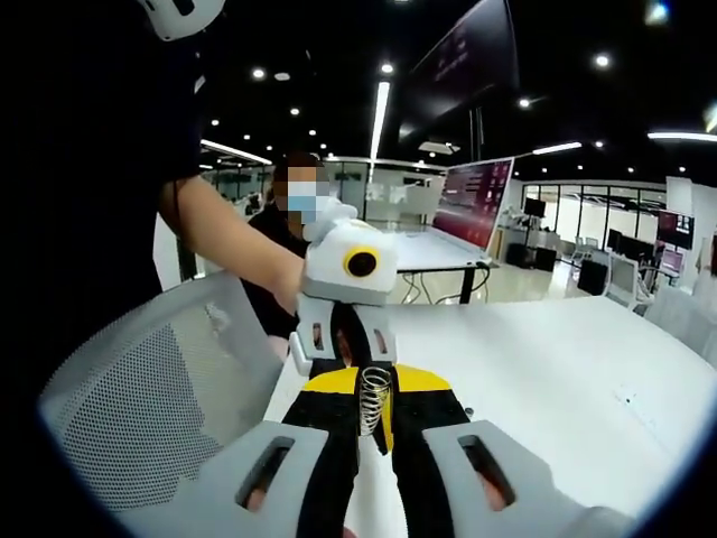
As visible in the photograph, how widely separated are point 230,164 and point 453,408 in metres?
6.50

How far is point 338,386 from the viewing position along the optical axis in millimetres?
87

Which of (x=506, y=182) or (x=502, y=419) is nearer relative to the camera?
(x=502, y=419)

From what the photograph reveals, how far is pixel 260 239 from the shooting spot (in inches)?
10.82

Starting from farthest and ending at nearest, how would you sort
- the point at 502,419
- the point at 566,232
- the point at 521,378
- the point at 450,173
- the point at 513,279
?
the point at 566,232
the point at 513,279
the point at 450,173
the point at 521,378
the point at 502,419

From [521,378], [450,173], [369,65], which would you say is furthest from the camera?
[369,65]

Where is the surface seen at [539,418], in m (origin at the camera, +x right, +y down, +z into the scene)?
(0.244, 0.223, 0.216)

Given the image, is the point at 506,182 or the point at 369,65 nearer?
the point at 506,182

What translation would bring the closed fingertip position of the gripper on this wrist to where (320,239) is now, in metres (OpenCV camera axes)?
(-0.044, -0.082, 0.070)

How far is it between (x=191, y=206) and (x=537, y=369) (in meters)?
0.62

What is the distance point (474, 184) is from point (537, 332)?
0.42 metres

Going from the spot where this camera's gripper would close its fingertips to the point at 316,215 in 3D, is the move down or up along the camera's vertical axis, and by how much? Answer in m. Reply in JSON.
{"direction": "up", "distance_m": 0.102}

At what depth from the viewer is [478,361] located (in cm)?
37.3

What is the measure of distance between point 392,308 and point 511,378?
0.34m

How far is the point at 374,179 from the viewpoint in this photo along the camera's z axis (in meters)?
5.15

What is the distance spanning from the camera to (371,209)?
526.4 centimetres

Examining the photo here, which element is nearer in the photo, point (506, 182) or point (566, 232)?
point (506, 182)

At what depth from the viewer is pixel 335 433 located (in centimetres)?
5.9

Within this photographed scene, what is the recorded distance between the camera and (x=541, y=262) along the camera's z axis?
4.04 m

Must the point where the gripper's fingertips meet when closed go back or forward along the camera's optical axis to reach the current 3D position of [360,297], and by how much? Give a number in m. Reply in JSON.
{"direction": "forward", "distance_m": 0.078}

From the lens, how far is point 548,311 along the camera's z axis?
0.58 m

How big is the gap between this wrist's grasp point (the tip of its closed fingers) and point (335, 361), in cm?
4.4

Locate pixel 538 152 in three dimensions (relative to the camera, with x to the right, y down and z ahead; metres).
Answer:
(3.600, -2.335, 3.679)

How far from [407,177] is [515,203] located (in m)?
2.90

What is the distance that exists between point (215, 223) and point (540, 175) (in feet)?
22.25

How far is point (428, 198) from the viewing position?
5190 millimetres

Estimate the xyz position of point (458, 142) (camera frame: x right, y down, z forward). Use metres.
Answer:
(1.936, -2.581, 4.378)
